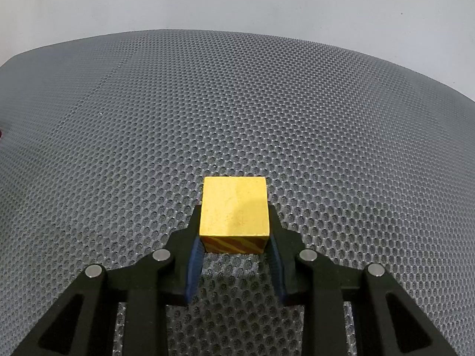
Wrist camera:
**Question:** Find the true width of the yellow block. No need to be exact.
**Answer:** Approximately 31mm

